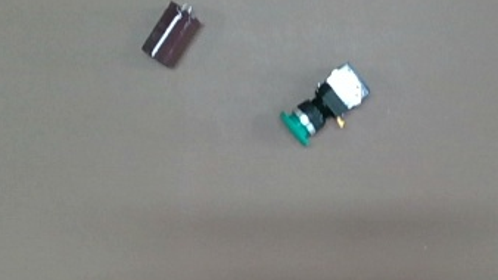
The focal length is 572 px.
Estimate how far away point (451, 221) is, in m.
0.549
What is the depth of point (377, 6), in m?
0.520
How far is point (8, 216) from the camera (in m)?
0.554
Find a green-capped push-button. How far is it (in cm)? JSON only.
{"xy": [319, 110], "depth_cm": 51.6}
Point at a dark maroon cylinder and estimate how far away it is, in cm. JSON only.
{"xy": [171, 34], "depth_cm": 50.4}
